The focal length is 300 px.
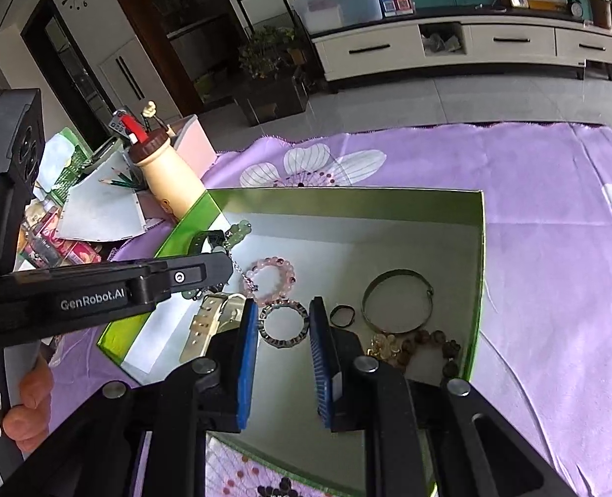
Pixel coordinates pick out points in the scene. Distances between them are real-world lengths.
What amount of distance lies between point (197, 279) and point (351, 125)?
4.532 feet

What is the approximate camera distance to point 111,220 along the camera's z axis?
40.0 centimetres

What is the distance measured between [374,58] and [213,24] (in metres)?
2.47

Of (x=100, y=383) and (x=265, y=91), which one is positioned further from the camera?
(x=265, y=91)

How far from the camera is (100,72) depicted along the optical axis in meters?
2.08

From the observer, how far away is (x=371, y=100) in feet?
4.85

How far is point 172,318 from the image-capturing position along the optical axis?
29.4 centimetres

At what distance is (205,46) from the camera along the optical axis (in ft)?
8.72

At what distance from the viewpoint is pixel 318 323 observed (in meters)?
0.10

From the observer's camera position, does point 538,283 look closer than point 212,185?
Yes

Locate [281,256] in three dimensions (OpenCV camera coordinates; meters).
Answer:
(-0.025, 0.009, 0.317)

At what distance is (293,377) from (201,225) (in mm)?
189

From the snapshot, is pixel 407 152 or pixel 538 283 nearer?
pixel 538 283

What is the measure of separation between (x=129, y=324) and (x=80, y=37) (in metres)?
3.21

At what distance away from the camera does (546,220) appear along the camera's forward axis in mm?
230

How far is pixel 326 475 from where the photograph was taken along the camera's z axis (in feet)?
0.54

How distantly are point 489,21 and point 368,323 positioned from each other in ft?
5.62

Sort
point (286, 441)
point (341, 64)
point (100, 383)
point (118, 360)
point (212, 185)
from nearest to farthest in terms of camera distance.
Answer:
point (286, 441) → point (118, 360) → point (100, 383) → point (212, 185) → point (341, 64)

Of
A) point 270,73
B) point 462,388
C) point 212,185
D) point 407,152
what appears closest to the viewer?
point 462,388

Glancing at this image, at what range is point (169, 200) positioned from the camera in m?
0.38

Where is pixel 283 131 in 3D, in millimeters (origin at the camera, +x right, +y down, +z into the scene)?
(-116, -632, 1558)

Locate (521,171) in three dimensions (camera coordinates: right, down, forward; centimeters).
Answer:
(25.2, -8.4, 27.9)

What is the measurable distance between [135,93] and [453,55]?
263.1cm
